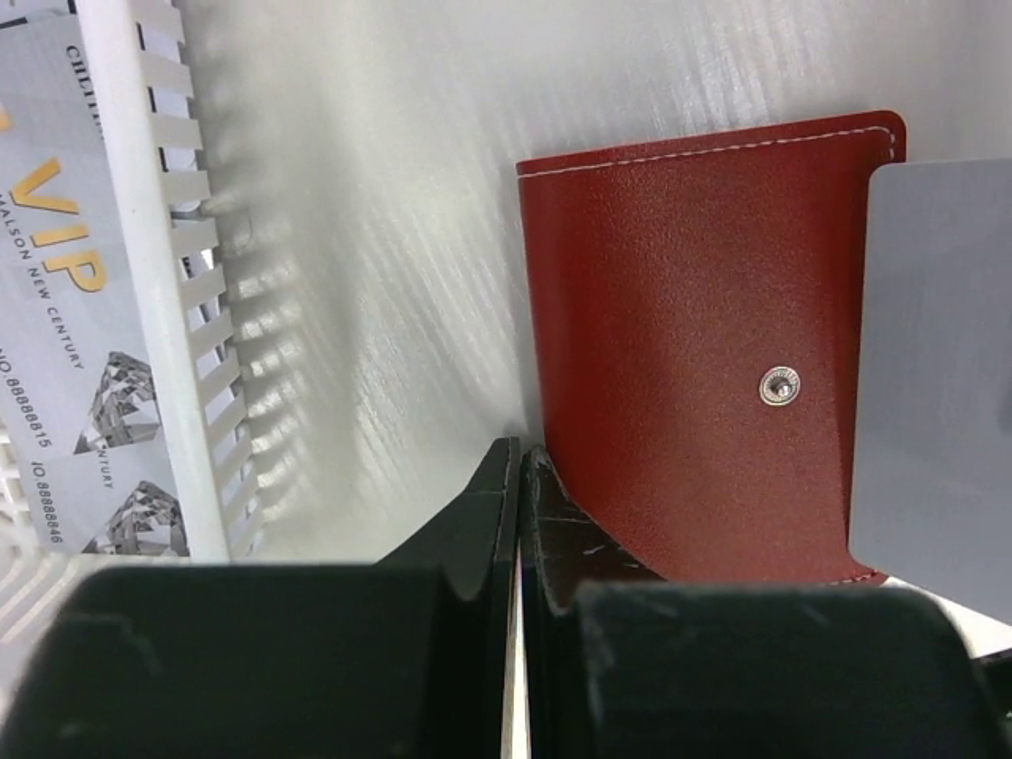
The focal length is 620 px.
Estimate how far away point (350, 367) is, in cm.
14.3
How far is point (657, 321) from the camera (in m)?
0.124
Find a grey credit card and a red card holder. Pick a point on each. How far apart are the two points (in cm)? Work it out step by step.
Grey credit card: pixel (933, 454), depth ≈ 11.6 cm
Red card holder: pixel (698, 261), depth ≈ 12.0 cm
Offset across the image ≈ 5.7 cm
Depth offset = 12.0 - 11.6 = 0.4 cm
Distance = sqrt(offset across the image^2 + depth offset^2) = sqrt(5.7^2 + 0.4^2) = 5.7 cm
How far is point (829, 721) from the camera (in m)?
0.029
